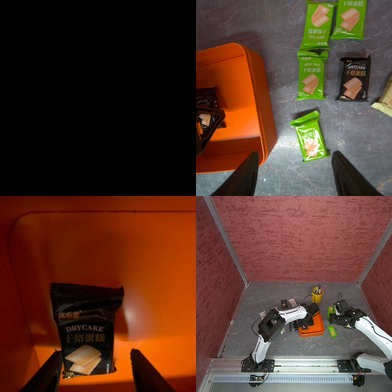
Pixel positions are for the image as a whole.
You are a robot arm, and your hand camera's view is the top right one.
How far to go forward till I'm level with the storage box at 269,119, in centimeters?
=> 10.0 cm
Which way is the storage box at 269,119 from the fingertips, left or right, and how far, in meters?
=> left by 0.045 m
